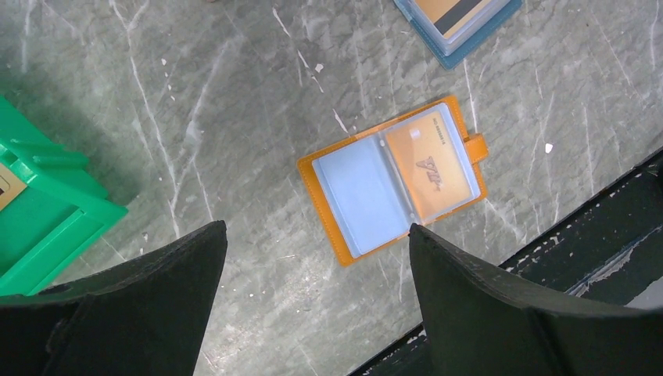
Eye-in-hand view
Query: What depth does the camera see the tan credit card @ (420, 144) at?
Result: 30.2 centimetres
Query: For the log: distance between the tan credit card @ (420, 144) and the card holder @ (378, 188)?
Result: 5.4 centimetres
Query: How wide does the hand have to open to take the tan credit card @ (420, 144)?
Result: 5.5 centimetres
Query: Length of the tan credit card @ (420, 144)?
Result: 8.6 centimetres
